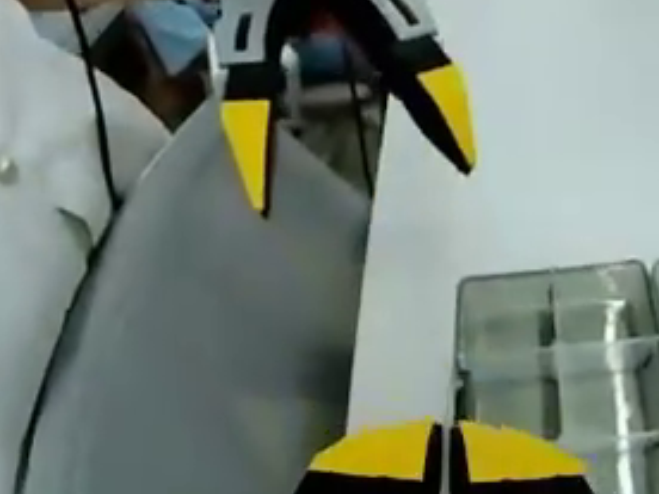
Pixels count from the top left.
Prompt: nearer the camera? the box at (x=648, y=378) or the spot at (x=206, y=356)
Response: box at (x=648, y=378)

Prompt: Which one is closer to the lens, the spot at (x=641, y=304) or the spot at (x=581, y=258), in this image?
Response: spot at (x=641, y=304)

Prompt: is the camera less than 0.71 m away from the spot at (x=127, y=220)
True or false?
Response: True

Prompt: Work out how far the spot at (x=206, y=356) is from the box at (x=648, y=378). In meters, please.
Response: 0.270

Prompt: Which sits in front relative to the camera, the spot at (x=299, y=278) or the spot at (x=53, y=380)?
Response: spot at (x=53, y=380)

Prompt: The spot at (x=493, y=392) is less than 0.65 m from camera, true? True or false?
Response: True

